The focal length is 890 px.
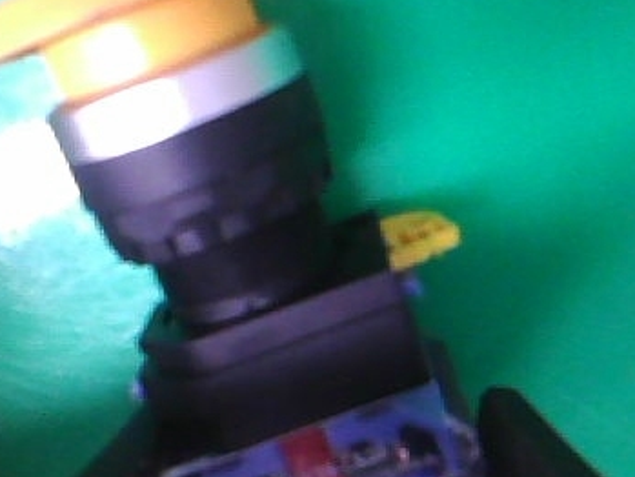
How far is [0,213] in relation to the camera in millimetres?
127

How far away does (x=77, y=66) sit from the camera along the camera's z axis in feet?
0.313

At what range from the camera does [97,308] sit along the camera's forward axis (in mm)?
131

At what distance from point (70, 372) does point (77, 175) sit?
1.66 inches

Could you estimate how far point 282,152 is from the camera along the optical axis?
99mm

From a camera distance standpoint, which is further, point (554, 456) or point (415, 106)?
point (415, 106)

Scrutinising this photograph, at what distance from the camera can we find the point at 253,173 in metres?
0.098

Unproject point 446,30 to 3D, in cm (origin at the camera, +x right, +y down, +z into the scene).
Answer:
(1.8, -2.9, 12.3)

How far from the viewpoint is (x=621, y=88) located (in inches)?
4.92

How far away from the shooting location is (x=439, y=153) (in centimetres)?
12.6

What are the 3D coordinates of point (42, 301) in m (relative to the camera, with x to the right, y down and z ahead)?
(-0.040, 0.009, 0.130)

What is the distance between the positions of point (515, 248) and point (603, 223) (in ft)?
0.043

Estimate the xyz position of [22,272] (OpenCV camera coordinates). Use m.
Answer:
(-0.042, 0.005, 0.129)

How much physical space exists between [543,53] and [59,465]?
0.092 metres

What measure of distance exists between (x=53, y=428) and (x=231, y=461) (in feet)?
0.139

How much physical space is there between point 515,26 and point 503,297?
39 millimetres

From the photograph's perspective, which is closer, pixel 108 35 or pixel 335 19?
pixel 108 35

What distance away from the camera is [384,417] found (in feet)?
0.338

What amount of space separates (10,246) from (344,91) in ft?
0.172

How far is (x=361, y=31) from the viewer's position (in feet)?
0.404

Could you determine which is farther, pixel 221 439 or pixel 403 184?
pixel 403 184
